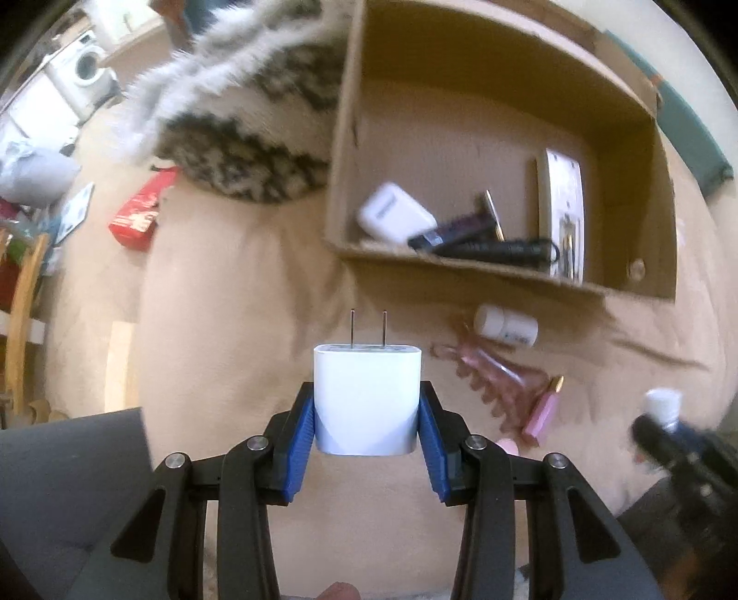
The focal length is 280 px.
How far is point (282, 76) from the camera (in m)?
0.154
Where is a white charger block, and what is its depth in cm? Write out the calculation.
Pixel: (367, 386)
Endpoints: (314, 400), (419, 400)
Apparent size = 419 − 314 = 105 px
Physical size ≈ 3.9 cm
Depth = focal length × physical size / apparent size = 280 × 3.9 / 105 = 10.4 cm
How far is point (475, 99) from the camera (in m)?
0.201
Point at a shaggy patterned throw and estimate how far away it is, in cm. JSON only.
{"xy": [242, 111], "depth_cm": 16.1}
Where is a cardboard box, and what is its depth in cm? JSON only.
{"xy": [455, 94], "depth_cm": 20.0}
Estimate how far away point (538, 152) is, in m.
0.208
